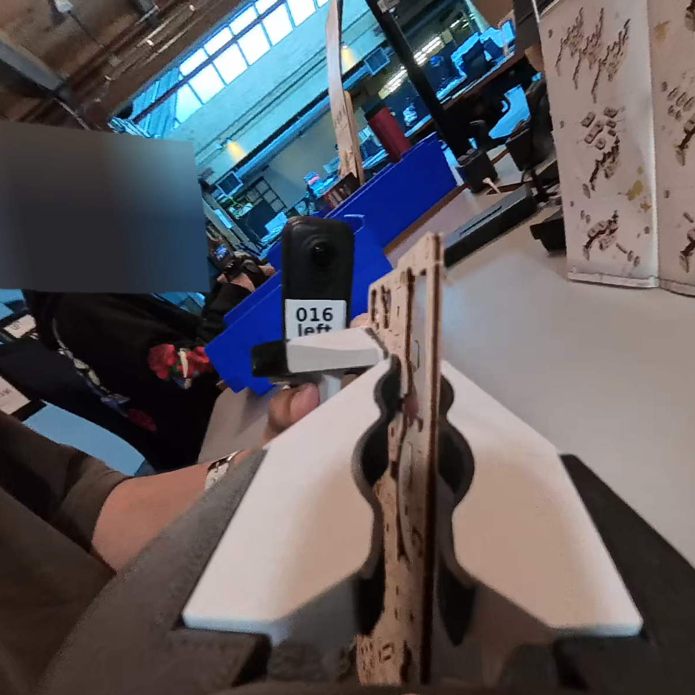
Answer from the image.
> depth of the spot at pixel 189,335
It's about 118.4 cm away.
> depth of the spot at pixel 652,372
About 21.5 cm from the camera.
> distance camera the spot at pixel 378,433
It's about 10.1 cm away.
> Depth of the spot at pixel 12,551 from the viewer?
Depth: 31.7 cm.
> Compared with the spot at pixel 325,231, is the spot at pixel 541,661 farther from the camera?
no
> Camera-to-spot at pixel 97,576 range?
Estimated at 34.8 cm.
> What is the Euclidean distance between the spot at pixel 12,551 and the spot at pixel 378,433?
Around 32.6 cm, point to point.
